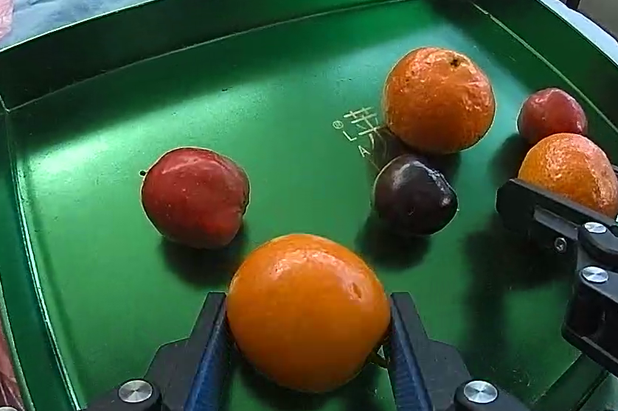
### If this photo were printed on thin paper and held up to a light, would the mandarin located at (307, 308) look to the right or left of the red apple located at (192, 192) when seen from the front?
Right

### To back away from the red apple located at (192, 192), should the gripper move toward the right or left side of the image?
Right

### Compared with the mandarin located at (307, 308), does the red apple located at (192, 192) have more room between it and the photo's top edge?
No

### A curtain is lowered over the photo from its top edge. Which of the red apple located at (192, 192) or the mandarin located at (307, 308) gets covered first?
The red apple

